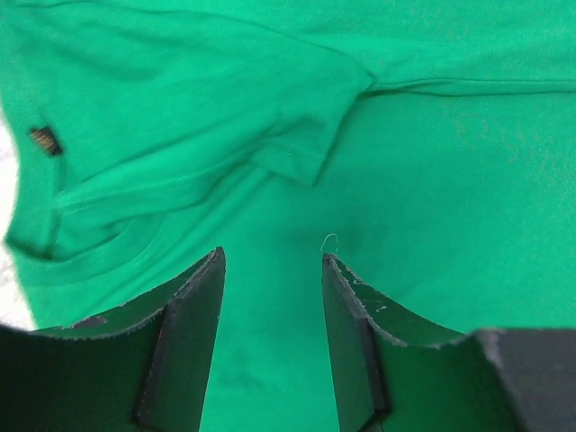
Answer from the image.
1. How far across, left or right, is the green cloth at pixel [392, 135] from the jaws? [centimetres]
right: 7
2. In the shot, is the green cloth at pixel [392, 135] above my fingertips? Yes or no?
yes
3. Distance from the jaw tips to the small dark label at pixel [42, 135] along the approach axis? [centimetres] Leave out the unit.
8
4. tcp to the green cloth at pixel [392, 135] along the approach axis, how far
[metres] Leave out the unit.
0.10
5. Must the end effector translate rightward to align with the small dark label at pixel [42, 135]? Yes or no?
no
